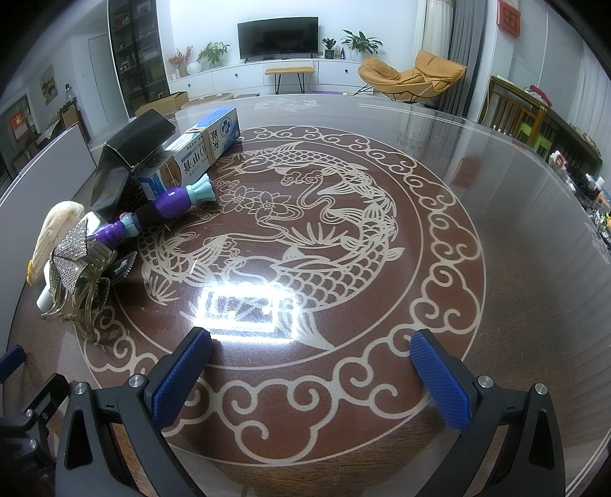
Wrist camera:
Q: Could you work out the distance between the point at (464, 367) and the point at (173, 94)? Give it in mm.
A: 3080 mm.
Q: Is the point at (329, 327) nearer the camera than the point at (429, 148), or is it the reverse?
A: The point at (329, 327).
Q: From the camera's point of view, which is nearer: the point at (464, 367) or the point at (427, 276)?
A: The point at (464, 367).
